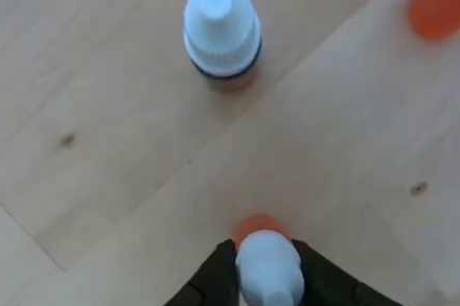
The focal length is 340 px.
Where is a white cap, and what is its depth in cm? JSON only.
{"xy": [268, 268], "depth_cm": 7.9}
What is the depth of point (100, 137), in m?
0.116
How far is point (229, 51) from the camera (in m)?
0.071
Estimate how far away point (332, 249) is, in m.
0.117
